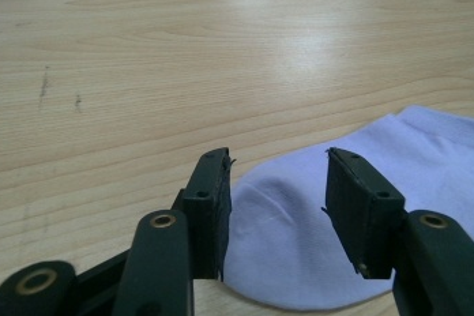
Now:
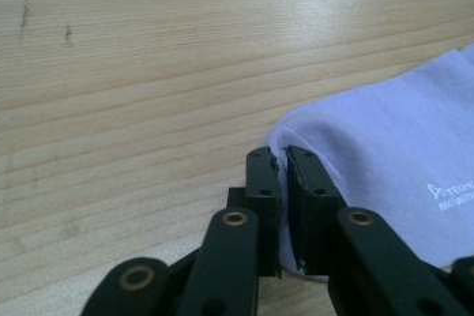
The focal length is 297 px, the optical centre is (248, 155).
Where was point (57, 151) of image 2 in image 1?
[65, 201]
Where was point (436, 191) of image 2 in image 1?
hidden
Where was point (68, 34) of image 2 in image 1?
[78, 102]
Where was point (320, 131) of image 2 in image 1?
[275, 185]
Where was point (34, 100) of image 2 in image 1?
[48, 158]
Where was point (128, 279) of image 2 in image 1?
on the gripper
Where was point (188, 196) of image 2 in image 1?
hidden
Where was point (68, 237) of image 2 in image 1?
hidden
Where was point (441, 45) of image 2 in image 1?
[390, 105]
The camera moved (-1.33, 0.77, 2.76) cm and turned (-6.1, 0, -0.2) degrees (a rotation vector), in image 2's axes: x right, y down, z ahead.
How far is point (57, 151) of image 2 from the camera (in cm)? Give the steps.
Match in image 1: (65, 201)
Lens distortion: small
Without the rotation = (65, 201) rotated by (6.1, 0, 0.2) degrees = (67, 168)
Parallax in y = 168 - 151 = 17 px
Pixels from centre = 168 - 155 = 13 px
Depth = (focal length * move down - pixels from centre * move ahead) / parallax = (297 * 0.77 - 13 * 2.76) / 17 = (228.69 - 35.88) / 17 = 192.81 / 17 = 11.3 cm
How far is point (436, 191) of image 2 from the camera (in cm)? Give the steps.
Match in image 1: hidden, so can't triangulate
Estimated depth ~ 9.9 cm
